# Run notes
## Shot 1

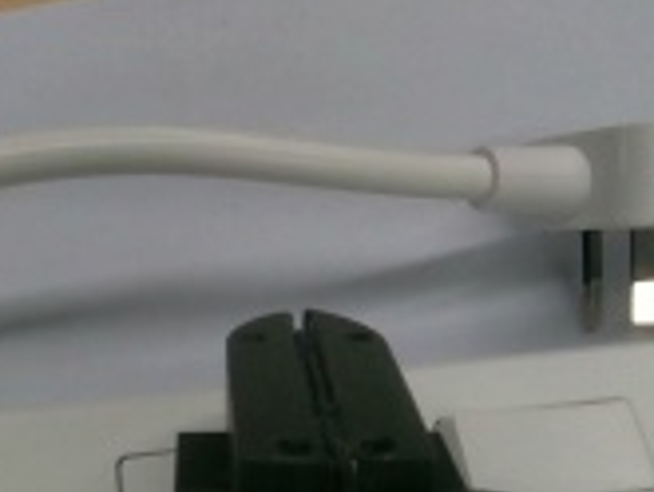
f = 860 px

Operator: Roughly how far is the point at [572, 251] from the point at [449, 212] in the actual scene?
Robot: 0.025 m
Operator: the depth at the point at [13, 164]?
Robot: 0.117 m
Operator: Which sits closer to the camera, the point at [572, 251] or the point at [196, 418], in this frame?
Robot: The point at [196, 418]
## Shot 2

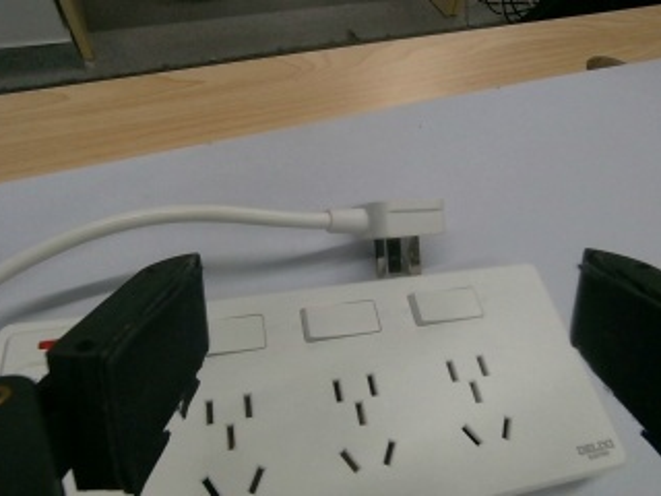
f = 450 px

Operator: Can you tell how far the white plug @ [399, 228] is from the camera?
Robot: 0.193 m
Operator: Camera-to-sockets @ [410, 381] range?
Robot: 0.164 m
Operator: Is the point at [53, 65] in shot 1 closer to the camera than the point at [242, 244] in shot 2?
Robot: Yes
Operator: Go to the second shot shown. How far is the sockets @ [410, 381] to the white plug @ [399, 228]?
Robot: 0.064 m
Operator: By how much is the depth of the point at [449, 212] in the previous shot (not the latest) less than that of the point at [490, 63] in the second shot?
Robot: 0.188 m
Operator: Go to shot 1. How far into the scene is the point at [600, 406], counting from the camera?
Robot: 0.127 m
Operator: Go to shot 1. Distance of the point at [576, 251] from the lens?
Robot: 0.175 m
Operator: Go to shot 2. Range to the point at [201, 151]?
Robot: 0.249 m
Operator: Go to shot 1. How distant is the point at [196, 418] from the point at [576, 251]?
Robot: 0.093 m
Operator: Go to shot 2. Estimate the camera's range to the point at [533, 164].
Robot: 0.271 m
